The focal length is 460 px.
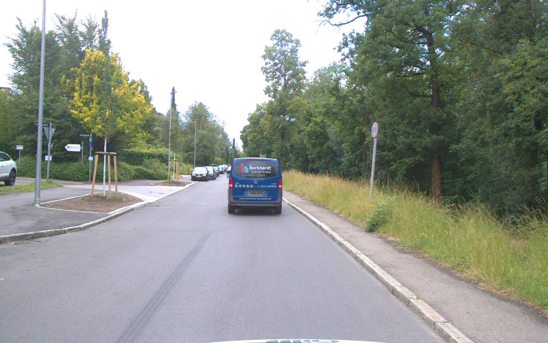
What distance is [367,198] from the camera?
14896 mm

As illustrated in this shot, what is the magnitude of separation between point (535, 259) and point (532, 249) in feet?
1.35

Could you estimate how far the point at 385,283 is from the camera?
6578mm

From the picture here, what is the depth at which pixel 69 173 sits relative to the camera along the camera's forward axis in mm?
31312

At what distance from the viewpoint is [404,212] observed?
35.6 ft

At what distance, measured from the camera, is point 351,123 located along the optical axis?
35942 mm

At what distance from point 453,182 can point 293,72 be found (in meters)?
42.0

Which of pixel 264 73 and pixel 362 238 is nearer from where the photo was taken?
pixel 362 238

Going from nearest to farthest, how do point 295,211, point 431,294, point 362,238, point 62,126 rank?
point 431,294, point 362,238, point 295,211, point 62,126

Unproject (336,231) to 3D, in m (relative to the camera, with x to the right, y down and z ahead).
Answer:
(1.48, 1.53, 11.75)

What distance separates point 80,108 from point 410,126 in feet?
73.1

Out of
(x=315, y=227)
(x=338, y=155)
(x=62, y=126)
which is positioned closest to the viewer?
(x=315, y=227)

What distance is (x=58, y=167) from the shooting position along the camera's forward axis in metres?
31.7

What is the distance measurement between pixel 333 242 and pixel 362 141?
82.8ft

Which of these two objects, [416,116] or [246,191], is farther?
[416,116]

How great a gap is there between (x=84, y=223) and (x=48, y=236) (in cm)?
133

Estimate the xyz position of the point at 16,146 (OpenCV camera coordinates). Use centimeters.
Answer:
(-2036, -163, 3575)

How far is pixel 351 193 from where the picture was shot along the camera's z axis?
56.8ft

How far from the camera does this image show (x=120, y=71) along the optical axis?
34.6 metres

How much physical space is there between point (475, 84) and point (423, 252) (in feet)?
47.1

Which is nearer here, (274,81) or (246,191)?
(246,191)

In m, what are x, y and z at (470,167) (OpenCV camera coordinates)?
(10.77, -0.06, 25.82)

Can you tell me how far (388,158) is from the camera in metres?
28.1
